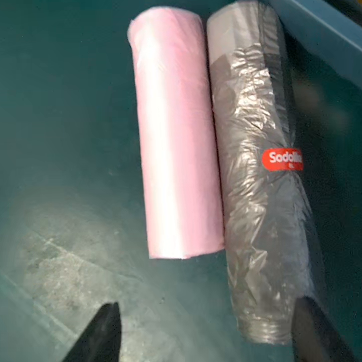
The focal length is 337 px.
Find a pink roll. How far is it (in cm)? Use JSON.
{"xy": [176, 141], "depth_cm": 17.7}
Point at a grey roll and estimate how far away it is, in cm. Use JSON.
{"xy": [263, 171], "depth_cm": 16.3}
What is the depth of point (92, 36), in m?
0.240
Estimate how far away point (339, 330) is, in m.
0.180
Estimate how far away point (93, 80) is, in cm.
23.2
